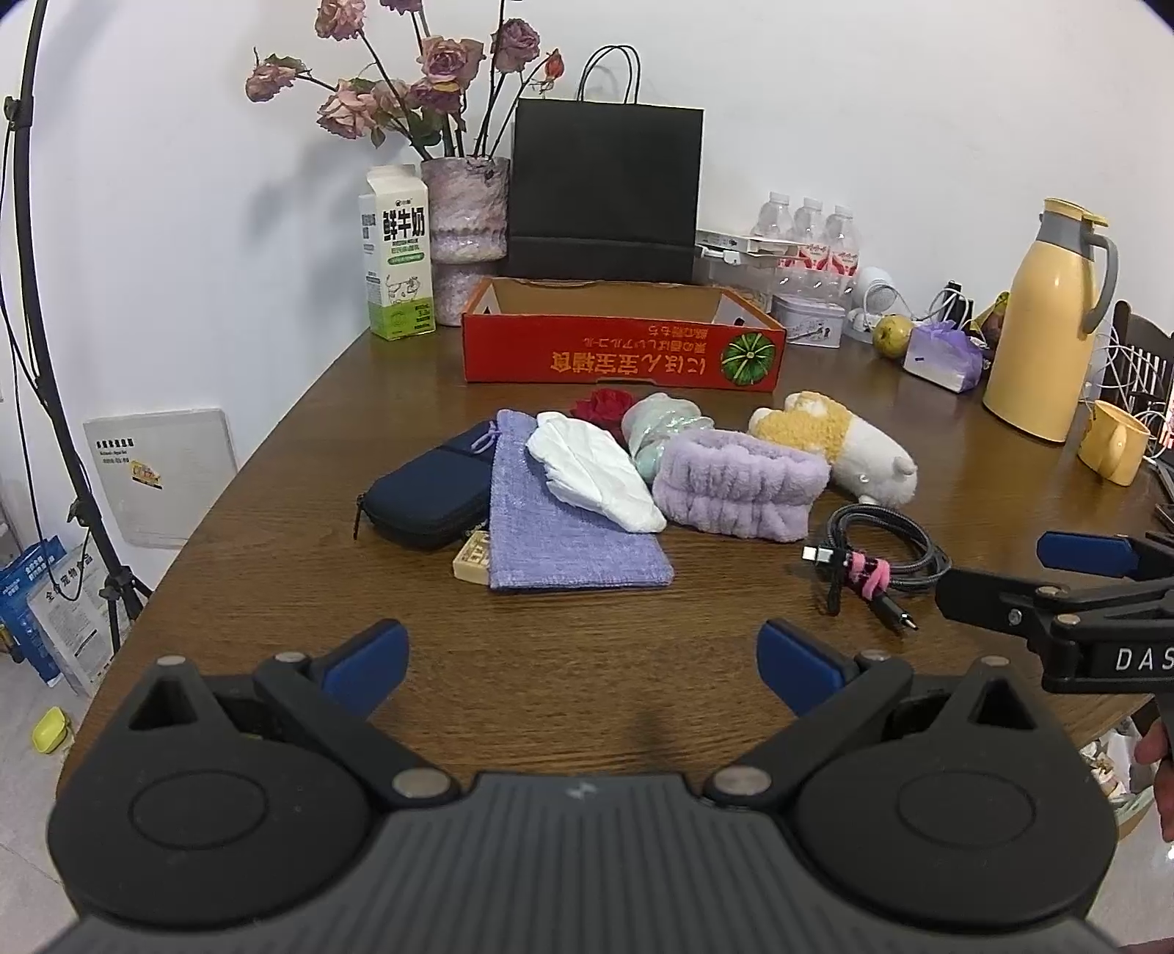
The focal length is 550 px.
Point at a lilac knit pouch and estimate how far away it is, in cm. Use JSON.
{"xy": [719, 481], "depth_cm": 30.8}
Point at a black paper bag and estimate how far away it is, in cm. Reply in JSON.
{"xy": [605, 180], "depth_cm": 64.9}
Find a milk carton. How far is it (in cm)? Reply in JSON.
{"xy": [393, 207], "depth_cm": 59.1}
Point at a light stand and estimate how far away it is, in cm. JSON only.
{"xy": [124, 588], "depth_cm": 60.6}
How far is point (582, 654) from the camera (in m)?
0.247
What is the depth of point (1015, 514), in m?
0.372
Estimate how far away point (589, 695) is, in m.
0.227
